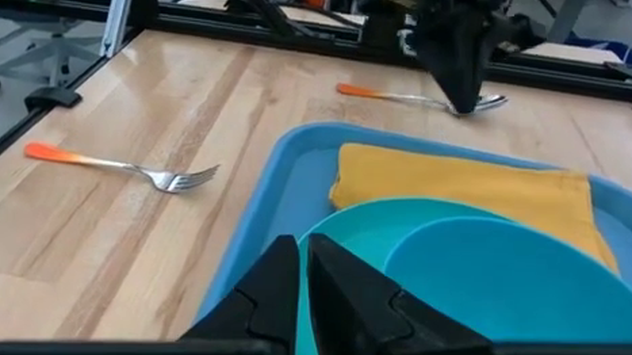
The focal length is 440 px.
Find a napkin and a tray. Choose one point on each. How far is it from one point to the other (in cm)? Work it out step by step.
Napkin: pixel (542, 198), depth ≈ 39.8 cm
Tray: pixel (288, 202), depth ≈ 40.3 cm
Offset across the image ≈ 23.2 cm
Depth offset = 40.3 - 39.8 = 0.5 cm
Straight-line distance = √(offset across the image² + depth offset²) = √(23.2² + 0.5²) = 23.2 cm
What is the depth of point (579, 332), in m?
0.252
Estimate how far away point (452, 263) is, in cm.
29.1
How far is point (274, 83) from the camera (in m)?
0.579
